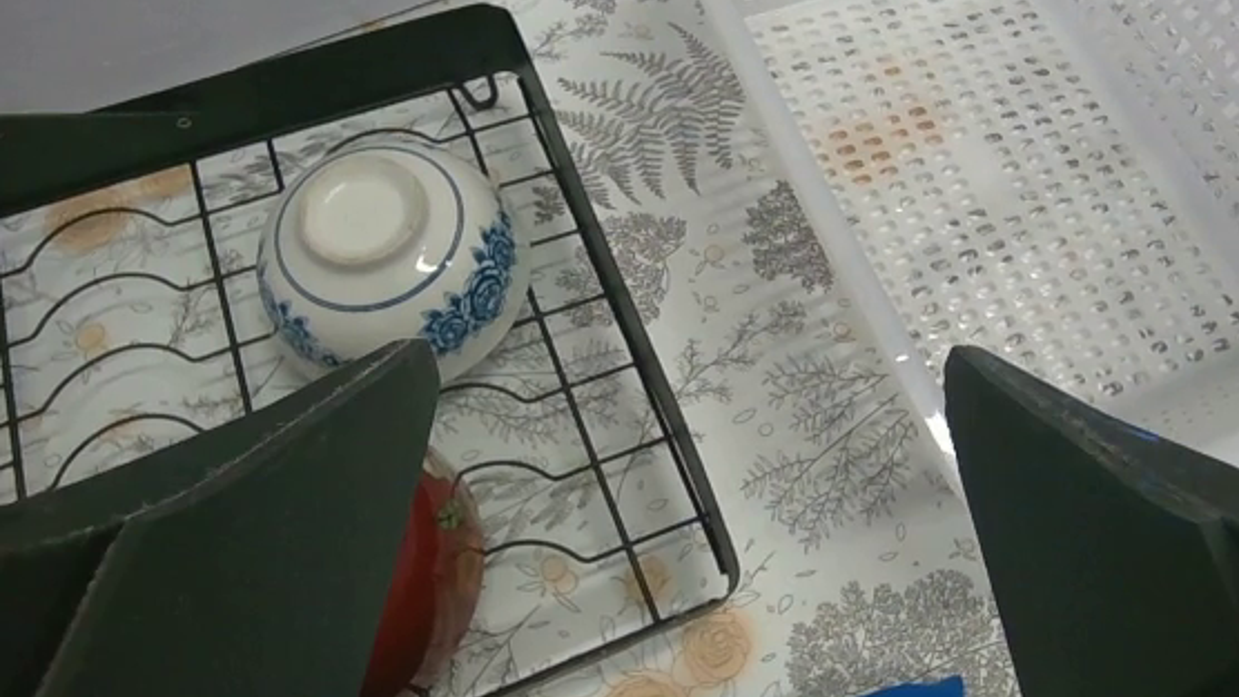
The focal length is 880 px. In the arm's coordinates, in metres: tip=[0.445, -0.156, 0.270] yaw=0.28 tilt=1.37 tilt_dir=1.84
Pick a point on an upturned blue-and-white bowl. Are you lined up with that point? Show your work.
Upturned blue-and-white bowl: pixel (386, 250)
Going straight down, the gripper lands at: (655, 578)
Gap right in the image ≈ -0.108 m
Gap up in the image ≈ 0.106 m
Image right, in the arm's axes = (cos(yaw), sin(yaw)) = (cos(0.28), sin(0.28)) = (0.961, 0.276)
Image up, in the arm's axes = (-sin(yaw), cos(yaw)) = (-0.276, 0.961)
Move = gap right · image right + gap up · image up = -0.108 · (0.961, 0.276) + 0.106 · (-0.276, 0.961) = (-0.133, 0.072) m
Goal = tip + move = (0.445, -0.156) + (-0.133, 0.072) = (0.312, -0.084) m
Distance to move = √((-0.133)² + 0.072²) = 0.151 m
Lined up (within 0.02 m)? 0.151 ≥ 0.02, so no
